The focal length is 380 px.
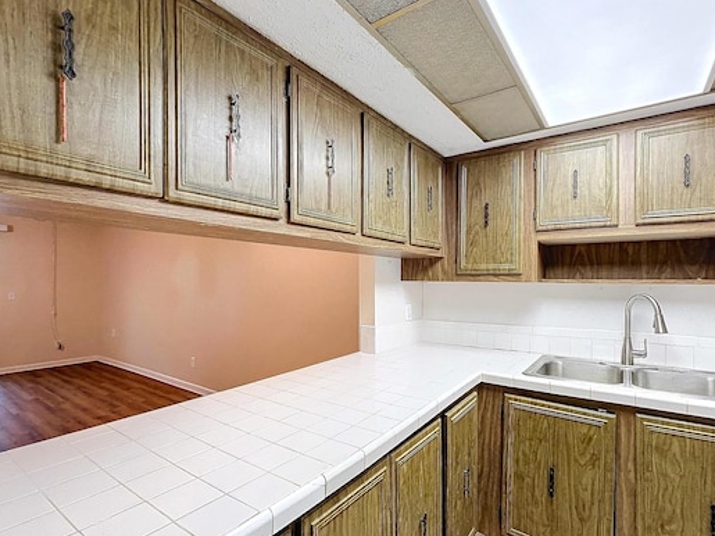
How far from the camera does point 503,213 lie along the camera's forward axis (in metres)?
2.20

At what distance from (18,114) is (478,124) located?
5.77 ft

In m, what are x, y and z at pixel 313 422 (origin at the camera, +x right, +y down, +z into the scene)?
(-0.14, 0.52, 1.28)

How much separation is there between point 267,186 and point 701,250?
7.19 feet

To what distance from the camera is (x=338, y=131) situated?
1563 millimetres

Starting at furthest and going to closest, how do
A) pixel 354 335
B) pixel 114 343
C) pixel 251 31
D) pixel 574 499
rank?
1. pixel 114 343
2. pixel 354 335
3. pixel 574 499
4. pixel 251 31

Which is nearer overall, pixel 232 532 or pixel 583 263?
pixel 232 532

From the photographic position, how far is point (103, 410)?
179 inches

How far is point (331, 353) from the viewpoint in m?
3.49

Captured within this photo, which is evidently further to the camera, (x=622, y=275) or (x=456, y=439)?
(x=622, y=275)

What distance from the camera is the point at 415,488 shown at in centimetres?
137

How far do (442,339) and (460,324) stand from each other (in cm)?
18

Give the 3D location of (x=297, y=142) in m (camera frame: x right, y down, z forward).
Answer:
(-0.21, -0.45, 1.37)

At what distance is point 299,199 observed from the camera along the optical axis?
1376 mm

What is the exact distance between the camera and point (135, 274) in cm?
614

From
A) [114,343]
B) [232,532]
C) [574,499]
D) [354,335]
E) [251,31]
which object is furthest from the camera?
[114,343]

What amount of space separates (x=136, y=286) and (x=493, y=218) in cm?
576

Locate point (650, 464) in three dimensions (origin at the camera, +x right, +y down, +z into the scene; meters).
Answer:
(1.22, 0.82, 1.49)

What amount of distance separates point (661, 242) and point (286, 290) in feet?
10.1

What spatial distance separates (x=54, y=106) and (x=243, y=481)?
93cm

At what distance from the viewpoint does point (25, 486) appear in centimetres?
93

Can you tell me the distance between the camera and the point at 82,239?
22.8ft

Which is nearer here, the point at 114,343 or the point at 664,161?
the point at 664,161
